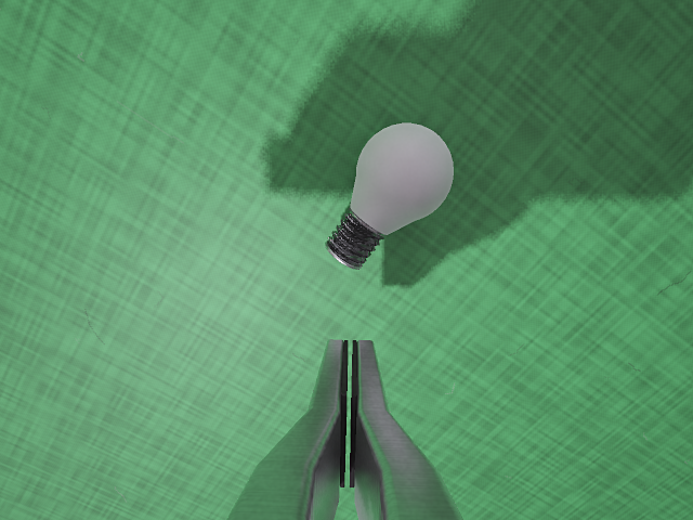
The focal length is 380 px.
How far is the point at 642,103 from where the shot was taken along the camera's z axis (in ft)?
0.370

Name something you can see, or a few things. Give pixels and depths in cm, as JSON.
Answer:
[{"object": "bulb", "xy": [392, 189], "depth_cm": 9.7}]

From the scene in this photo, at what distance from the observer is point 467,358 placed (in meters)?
0.145

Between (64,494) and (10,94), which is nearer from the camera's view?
(10,94)

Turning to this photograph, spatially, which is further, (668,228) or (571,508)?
(571,508)

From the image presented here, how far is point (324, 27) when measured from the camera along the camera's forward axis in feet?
0.351

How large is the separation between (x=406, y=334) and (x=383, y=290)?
0.020m

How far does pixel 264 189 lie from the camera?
123 millimetres

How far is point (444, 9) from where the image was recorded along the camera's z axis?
0.105 metres

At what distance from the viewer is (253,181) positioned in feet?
0.402

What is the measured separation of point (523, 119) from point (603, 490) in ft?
0.540

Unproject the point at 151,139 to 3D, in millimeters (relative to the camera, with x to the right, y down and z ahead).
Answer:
(-61, -38, 118)

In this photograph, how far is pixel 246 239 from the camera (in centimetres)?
12.9

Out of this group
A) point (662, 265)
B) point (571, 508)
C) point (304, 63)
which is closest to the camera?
point (304, 63)

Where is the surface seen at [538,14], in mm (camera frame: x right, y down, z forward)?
(53, -68, 105)

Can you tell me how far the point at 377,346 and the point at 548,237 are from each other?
7.1cm

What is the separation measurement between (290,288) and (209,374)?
50 millimetres

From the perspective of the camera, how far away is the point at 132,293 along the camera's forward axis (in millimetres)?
137
